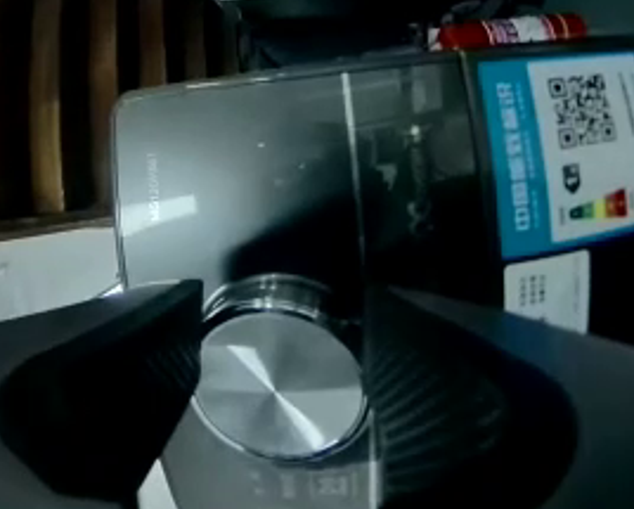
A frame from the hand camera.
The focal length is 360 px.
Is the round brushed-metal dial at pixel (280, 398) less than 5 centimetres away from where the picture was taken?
nope

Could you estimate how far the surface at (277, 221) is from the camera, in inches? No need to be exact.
roughly 5 inches

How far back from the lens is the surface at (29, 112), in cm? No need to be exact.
roughly 111 centimetres

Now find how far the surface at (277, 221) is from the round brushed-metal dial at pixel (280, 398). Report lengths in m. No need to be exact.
roughly 0.06 metres

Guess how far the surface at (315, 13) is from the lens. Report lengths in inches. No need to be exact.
roughly 45 inches

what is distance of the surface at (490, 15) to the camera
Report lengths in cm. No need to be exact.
roughly 102 centimetres

